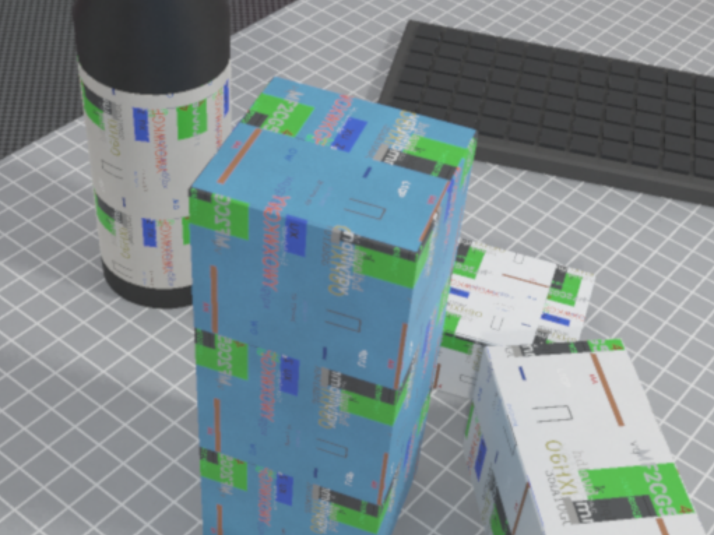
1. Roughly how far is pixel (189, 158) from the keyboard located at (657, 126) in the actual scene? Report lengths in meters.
roughly 0.328 meters
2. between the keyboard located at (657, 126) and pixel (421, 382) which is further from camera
the keyboard located at (657, 126)
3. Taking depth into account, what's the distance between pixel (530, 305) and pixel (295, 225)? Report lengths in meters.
roughly 0.225 meters
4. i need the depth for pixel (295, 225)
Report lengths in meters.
roughly 0.352 meters
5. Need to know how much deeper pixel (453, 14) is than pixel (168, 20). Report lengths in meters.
roughly 0.346 meters
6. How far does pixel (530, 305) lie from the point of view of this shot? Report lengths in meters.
roughly 0.550 meters
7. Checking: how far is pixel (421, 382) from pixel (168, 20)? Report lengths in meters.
roughly 0.186 meters
